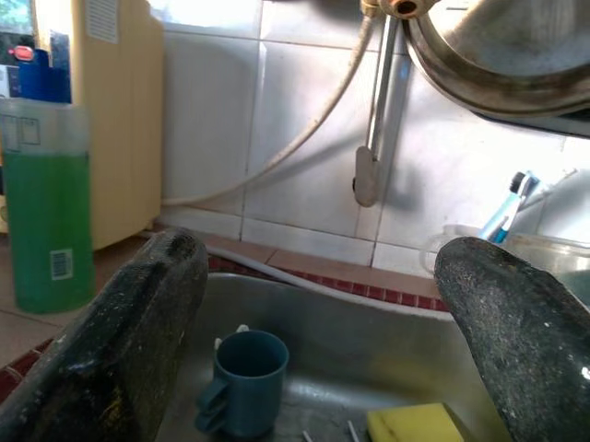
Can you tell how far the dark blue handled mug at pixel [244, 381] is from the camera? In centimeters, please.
36.7
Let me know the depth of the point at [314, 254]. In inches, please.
20.8
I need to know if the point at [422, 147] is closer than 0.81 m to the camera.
yep
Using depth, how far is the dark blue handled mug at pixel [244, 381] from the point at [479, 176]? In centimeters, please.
36.9
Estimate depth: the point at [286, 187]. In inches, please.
20.4
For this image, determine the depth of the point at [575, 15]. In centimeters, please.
33.6
